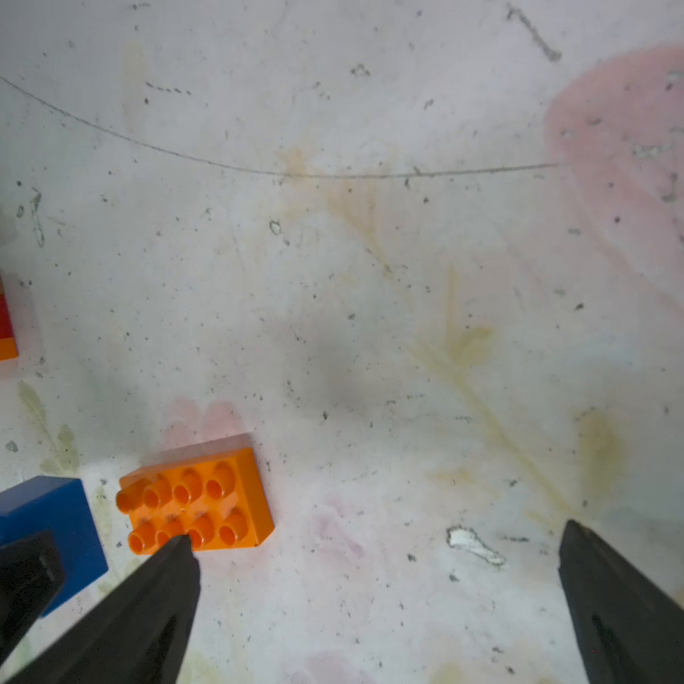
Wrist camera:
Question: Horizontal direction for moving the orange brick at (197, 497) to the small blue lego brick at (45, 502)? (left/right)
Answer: left

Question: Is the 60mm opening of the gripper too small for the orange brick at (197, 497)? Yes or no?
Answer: no

